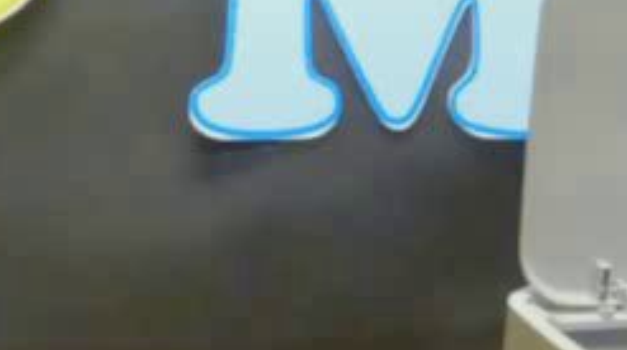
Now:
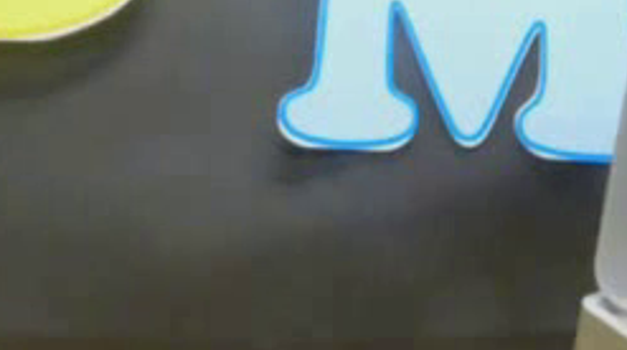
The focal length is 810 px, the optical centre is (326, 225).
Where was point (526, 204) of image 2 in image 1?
[464, 187]
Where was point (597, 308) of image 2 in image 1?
[525, 305]
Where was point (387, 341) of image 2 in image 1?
[324, 340]
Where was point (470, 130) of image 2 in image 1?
[399, 112]
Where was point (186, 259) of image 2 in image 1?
[107, 264]
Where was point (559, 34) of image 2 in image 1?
[492, 4]
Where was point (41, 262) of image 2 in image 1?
out of view
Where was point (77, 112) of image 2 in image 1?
out of view
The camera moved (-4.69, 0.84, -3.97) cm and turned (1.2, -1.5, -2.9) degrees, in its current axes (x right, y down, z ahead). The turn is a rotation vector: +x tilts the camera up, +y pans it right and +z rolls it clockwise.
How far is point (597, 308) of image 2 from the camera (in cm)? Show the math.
Match in image 1: (525, 305)
Lens distortion: too large to triangulate
Estimated depth ≈ 46.3 cm
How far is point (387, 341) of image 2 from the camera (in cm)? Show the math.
Match in image 1: (324, 340)
Lens distortion: too large to triangulate
Estimated depth ≈ 76.5 cm
